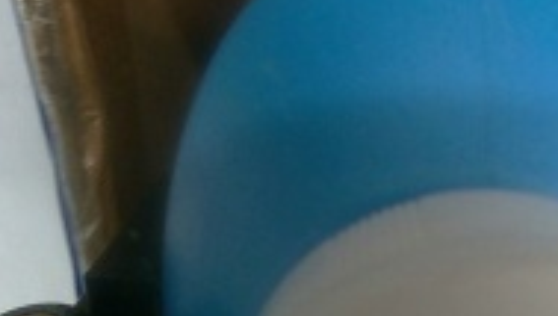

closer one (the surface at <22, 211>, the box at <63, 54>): the box at <63, 54>
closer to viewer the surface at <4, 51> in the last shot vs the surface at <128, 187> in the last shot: the surface at <128, 187> in the last shot
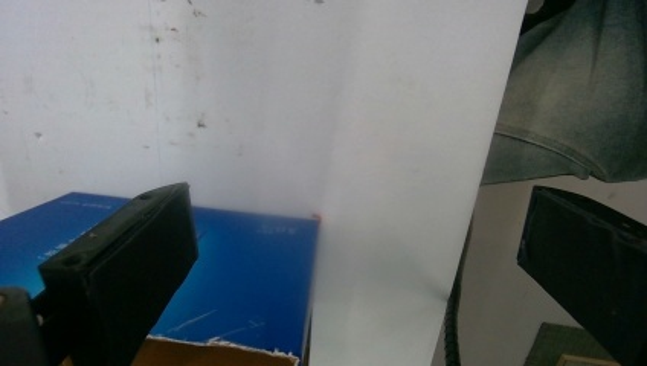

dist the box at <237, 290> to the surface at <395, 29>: 23 centimetres
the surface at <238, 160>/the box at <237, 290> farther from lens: the surface at <238, 160>
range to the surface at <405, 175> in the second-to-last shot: 8 centimetres
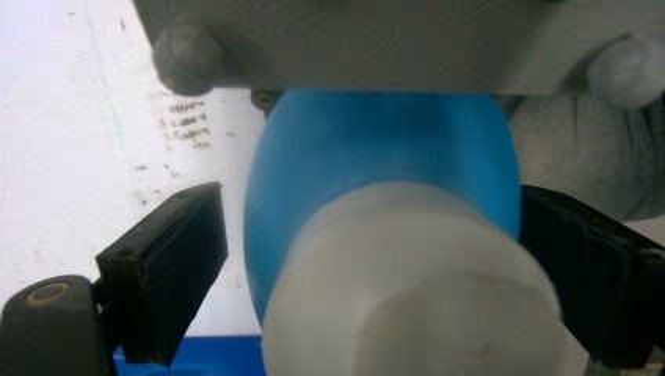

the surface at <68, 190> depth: 30 centimetres
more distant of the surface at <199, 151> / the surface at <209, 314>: the surface at <209, 314>
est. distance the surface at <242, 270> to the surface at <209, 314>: 6 centimetres
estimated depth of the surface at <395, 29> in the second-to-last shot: 26 centimetres
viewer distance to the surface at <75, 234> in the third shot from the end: 8 centimetres
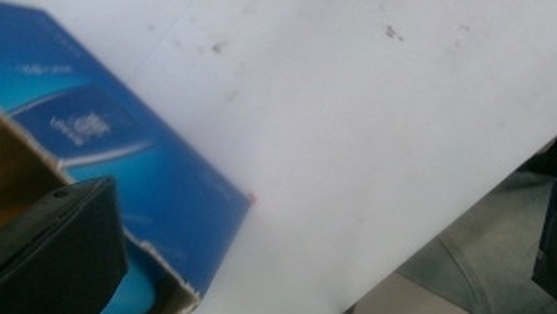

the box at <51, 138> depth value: 24 centimetres
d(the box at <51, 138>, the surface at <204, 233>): 11 centimetres
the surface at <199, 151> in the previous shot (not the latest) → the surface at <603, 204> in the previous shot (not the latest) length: 44 centimetres
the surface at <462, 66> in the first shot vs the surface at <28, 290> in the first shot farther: the surface at <28, 290> in the first shot
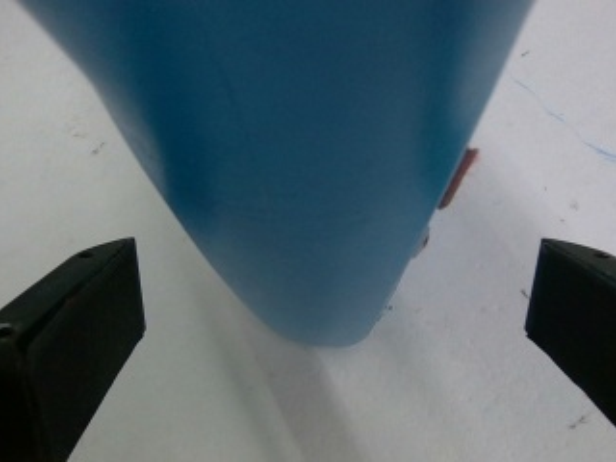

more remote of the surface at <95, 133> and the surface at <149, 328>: the surface at <95, 133>
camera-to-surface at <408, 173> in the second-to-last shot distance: 37 centimetres
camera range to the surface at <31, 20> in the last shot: 22 centimetres
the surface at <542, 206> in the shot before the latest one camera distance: 50 centimetres
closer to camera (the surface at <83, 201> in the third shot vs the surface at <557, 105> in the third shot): the surface at <83, 201> in the third shot
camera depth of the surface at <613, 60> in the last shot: 19 centimetres
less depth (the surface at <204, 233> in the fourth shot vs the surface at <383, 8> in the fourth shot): the surface at <204, 233> in the fourth shot
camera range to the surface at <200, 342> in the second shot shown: 17 centimetres
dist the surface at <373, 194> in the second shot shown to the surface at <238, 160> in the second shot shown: 13 centimetres
